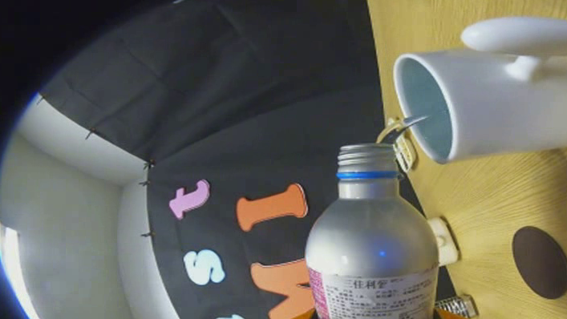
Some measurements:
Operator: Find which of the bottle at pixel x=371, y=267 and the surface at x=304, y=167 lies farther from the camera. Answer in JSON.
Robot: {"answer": "surface at x=304, y=167"}
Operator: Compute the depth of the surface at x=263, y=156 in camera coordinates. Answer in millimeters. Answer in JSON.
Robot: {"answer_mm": 838}
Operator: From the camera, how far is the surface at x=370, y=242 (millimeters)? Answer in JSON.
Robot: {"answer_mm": 88}
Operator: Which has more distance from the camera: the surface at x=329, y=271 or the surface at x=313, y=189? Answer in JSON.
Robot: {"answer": "surface at x=313, y=189"}
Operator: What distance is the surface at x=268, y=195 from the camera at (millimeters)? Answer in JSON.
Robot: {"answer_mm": 807}
